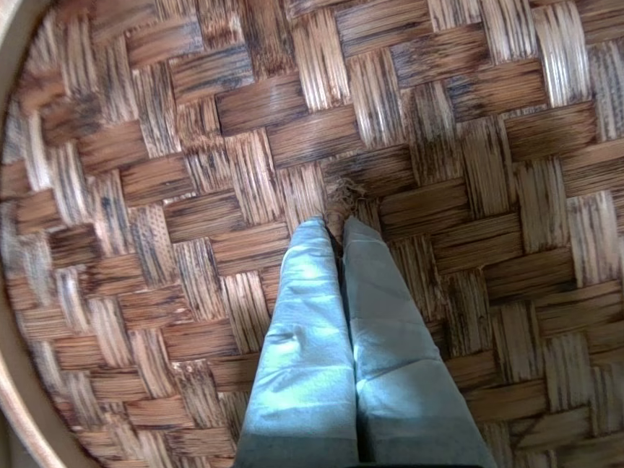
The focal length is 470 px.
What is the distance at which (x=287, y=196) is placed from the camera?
153 millimetres

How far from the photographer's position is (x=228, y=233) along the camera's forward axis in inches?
6.13

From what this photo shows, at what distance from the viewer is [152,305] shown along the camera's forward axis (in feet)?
0.521

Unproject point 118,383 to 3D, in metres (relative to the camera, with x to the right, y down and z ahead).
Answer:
(-0.068, 0.053, 0.162)

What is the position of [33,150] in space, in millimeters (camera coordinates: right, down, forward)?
(-95, -28, 156)

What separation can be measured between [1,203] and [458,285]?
157 millimetres

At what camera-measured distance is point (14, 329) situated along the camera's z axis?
162mm

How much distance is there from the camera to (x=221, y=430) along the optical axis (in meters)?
0.161

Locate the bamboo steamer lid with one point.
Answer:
[445, 141]

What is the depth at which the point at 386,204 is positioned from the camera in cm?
15.1

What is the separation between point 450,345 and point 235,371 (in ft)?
0.237

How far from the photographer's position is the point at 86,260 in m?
0.159

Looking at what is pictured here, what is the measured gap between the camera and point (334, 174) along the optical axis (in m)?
0.151

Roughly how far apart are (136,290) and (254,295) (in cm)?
4.1
